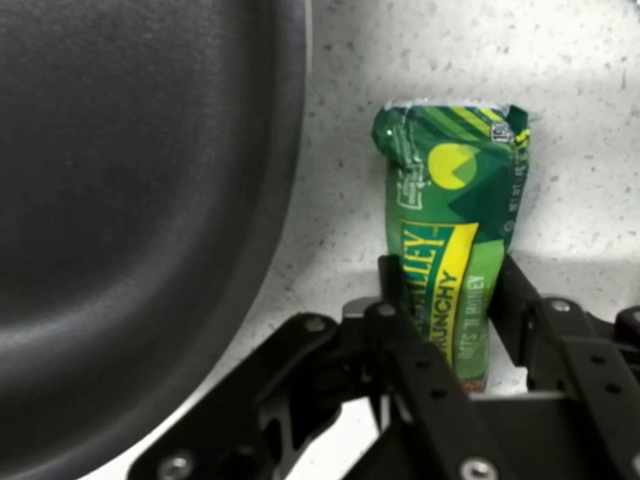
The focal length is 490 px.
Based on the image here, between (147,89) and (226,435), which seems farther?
(147,89)

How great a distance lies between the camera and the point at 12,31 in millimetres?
144

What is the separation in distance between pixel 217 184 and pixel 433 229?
0.07m

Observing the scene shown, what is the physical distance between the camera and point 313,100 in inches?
6.02

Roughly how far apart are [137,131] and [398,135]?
8.1 cm

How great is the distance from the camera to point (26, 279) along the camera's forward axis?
176 mm

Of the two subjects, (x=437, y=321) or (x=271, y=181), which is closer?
(x=271, y=181)

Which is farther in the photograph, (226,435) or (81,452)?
(81,452)

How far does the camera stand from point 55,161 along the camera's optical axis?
160 mm

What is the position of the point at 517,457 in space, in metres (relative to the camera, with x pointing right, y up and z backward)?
(0.033, -0.036, -0.079)

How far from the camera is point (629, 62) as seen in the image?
5.67 inches

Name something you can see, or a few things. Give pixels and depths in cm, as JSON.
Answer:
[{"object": "black frying pan", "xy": [93, 167], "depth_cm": 16.0}]

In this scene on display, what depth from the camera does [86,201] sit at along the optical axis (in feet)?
0.54

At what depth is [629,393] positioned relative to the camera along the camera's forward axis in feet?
0.27

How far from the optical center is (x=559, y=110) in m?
0.15

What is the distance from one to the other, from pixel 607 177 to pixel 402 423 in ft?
0.41

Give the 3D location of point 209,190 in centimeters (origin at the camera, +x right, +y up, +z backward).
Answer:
(-3.4, 1.6, -15.5)

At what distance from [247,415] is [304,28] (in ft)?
0.24
